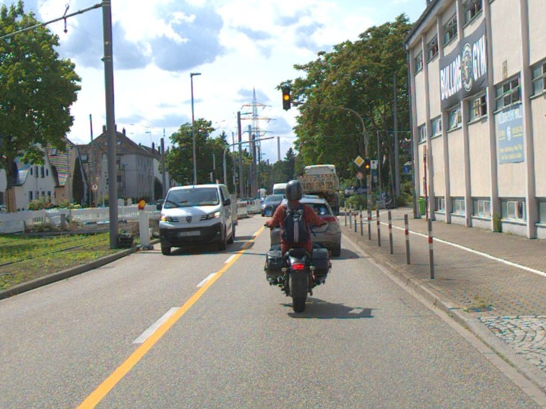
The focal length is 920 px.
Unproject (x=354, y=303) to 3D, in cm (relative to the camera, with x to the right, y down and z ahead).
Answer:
(114, 131, 1280)

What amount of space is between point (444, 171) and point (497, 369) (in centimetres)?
2882

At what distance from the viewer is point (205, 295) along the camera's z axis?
14.2 metres

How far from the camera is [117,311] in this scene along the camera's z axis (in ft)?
41.8

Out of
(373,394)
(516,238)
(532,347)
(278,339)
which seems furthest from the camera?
(516,238)

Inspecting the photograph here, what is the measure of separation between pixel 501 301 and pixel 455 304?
23.0 inches

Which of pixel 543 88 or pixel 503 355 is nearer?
pixel 503 355

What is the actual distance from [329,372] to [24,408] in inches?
97.5

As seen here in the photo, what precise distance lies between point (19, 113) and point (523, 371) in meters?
43.3

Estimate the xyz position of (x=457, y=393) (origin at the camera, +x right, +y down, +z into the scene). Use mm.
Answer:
(1390, 1357, 6902)

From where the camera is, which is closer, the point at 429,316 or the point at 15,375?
the point at 15,375

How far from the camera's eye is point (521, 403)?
21.4ft

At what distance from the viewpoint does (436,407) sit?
666 centimetres

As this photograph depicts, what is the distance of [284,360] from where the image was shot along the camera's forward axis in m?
8.40

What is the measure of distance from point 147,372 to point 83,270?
14.4 metres

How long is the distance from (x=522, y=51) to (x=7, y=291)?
13974 millimetres

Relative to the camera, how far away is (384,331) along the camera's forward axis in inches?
401

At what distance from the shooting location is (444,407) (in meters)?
6.60

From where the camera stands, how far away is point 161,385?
7.39m

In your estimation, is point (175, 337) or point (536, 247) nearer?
point (175, 337)

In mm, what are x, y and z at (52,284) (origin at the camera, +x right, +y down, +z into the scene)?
(-4494, 1567, 19157)

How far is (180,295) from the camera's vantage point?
14415mm

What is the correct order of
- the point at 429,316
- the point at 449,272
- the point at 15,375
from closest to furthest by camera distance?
the point at 15,375 → the point at 429,316 → the point at 449,272
